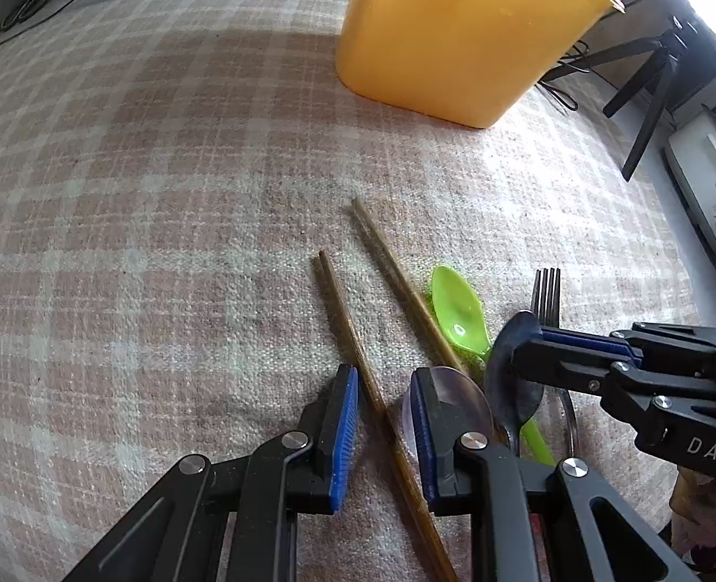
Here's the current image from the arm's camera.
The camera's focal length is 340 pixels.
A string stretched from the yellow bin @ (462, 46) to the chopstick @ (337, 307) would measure 15 cm.
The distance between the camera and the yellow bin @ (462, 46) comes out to 13 cm.
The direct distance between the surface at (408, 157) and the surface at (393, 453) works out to 15 cm.
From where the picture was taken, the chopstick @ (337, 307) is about 13 cm away.
